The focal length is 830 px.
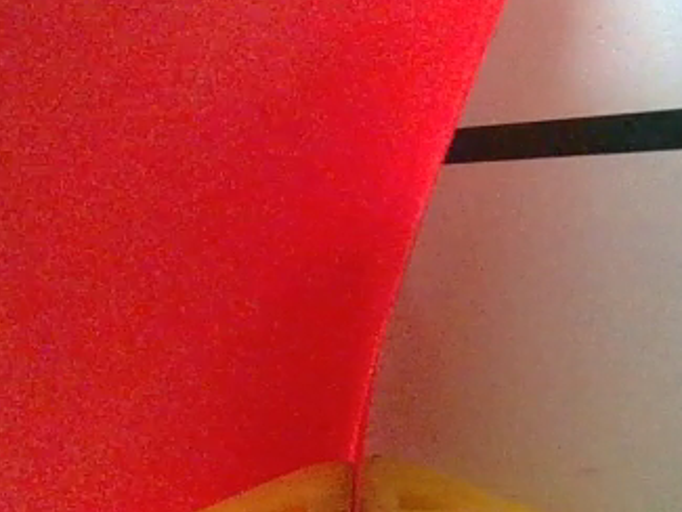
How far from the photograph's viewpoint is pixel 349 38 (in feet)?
0.307

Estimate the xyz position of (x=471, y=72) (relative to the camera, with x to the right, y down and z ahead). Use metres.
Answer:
(0.014, -0.020, 0.091)

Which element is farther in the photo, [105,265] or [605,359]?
[105,265]

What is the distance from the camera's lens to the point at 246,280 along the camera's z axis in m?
0.103

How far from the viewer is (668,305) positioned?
0.082 metres

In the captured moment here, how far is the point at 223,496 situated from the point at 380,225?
0.042 metres

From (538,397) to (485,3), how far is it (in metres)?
0.043

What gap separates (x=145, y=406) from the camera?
0.109 metres

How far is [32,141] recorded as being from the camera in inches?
4.30

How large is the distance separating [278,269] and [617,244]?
40mm

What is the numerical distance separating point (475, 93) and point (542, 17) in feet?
0.036

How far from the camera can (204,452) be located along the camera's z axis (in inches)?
4.26

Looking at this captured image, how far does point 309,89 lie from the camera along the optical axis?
0.096 metres

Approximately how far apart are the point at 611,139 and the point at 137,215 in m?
0.058

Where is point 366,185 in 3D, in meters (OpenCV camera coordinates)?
(0.003, -0.008, 0.096)

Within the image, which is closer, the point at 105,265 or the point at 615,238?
the point at 615,238

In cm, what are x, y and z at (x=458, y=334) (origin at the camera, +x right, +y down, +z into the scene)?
(1.3, 0.9, 9.5)

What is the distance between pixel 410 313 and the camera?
0.099 metres

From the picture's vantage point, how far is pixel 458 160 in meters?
0.094
